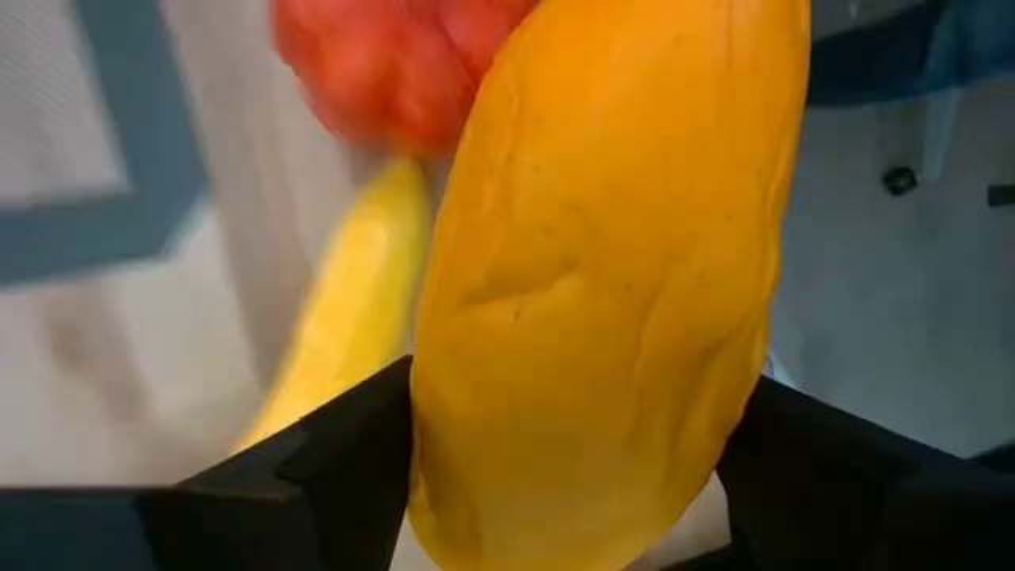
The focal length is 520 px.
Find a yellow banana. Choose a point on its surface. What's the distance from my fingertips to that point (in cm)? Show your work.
Where the fingertips would meet: at (559, 380), depth ≈ 11.0 cm
Yellow banana: at (357, 310), depth ≈ 15.7 cm
Forward = object depth − fingertip depth = 15.7 − 11.0 = 4.7 cm
Right of the fingertips ≈ -5.7 cm
Down from the fingertips ≈ -1.3 cm
Straight-line distance = √(forward² + right² + down²) = √(4.7² + (-5.7)² + (-1.3)²) = 7.5 cm
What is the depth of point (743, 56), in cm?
6.4
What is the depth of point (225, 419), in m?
0.181
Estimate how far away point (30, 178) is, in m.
0.159
